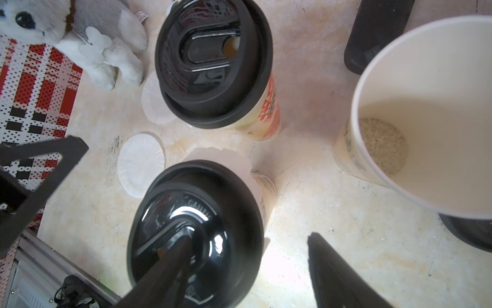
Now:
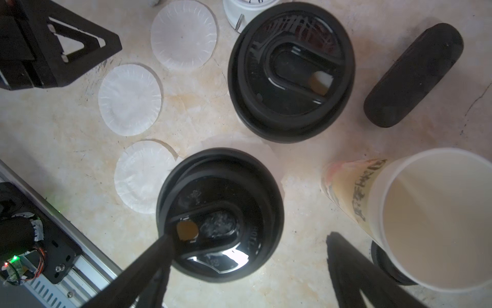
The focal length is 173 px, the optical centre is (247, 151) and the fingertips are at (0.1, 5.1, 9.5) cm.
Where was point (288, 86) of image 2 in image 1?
[204, 65]
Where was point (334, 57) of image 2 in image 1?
[231, 17]
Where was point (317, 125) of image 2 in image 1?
[249, 89]
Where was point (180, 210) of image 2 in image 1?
[144, 239]
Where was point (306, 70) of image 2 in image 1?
[215, 44]
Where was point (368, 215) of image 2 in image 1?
[361, 159]
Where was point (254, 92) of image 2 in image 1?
[179, 90]
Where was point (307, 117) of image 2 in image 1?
[227, 83]
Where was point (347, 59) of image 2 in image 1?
[239, 10]
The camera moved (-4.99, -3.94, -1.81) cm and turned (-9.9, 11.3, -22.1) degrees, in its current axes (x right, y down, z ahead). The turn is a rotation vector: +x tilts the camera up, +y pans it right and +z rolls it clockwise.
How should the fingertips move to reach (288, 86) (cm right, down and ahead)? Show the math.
Match in image 1: (204, 65)
Lens distortion: small
With the camera's turn undone = (204, 65) rotated by (9.9, -11.3, 22.1) degrees = (208, -1)
Disparity in y = -1 - 86 = -87 px
Pixels from centre = -1 - 151 = -152 px
Depth = (focal length · move down - pixels from centre · move ahead) / disparity = (173 · (-3.94) - (-152) · (-1.81)) / (-87) = (-681.62 - 275.12) / (-87) = -956.74 / (-87) = 11.0 cm
Right of the camera ≈ 2.6 cm
Down from the camera ≈ -3.8 cm
From the fingertips = (right, down, depth) - fingertips = (2.6, -3.8, 11.0) - (0.1, 5.1, 9.5) = (2.5, -8.9, 1.5) cm
Would the fingertips close on that exact spot? no
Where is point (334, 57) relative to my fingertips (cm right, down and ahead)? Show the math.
Match in image 1: (231, 17)
Lens distortion: small
With the camera's turn undone = (231, 17) rotated by (9.9, -11.3, 22.1) degrees = (259, -42)
Disparity in y = -42 - 57 = -99 px
Pixels from centre = -42 - 151 = -193 px
Depth = (focal length · move down - pixels from centre · move ahead) / disparity = (173 · (-3.94) - (-193) · (-1.81)) / (-99) = (-681.62 - 349.33) / (-99) = -1030.95 / (-99) = 10.4 cm
Right of the camera ≈ 5.2 cm
Down from the camera ≈ -5.3 cm
From the fingertips = (right, down, depth) - fingertips = (5.2, -5.3, 10.4) - (0.1, 5.1, 9.5) = (5.1, -10.4, 0.9) cm
Would the fingertips close on that exact spot? no
